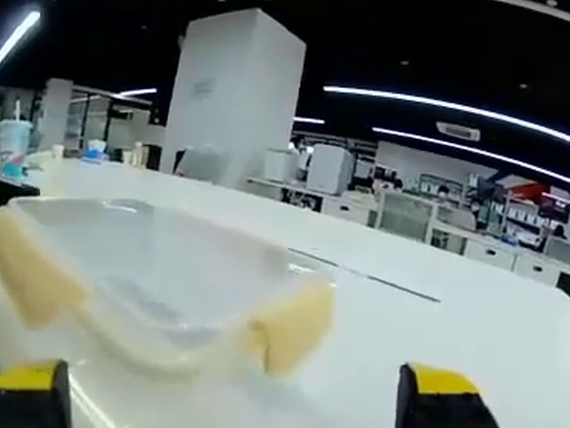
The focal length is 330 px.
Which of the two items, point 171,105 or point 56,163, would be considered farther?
point 171,105

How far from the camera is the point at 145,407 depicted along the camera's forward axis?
133mm

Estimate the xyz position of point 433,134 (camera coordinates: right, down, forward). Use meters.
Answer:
(3.003, -1.568, 5.868)

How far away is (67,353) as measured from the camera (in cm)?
14.9

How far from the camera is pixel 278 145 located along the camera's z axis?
12.288 feet

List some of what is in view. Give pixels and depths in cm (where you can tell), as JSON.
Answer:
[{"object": "storage box", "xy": [159, 277]}, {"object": "white pillar", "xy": [236, 93], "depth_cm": 311.6}]

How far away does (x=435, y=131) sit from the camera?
19.191 feet

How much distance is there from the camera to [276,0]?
9.779 feet

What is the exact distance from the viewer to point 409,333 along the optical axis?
302mm

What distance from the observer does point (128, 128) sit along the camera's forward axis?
16.476ft

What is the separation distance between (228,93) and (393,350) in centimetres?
326.9

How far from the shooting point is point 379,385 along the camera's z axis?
0.663 ft

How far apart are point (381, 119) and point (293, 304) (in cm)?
635.4

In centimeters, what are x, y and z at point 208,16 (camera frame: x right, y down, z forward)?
(-82.9, -245.1, 337.8)

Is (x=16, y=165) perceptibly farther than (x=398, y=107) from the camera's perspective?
No

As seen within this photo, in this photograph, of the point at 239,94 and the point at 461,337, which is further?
the point at 239,94

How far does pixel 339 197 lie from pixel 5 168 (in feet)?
7.631

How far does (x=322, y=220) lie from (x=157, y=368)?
941 mm
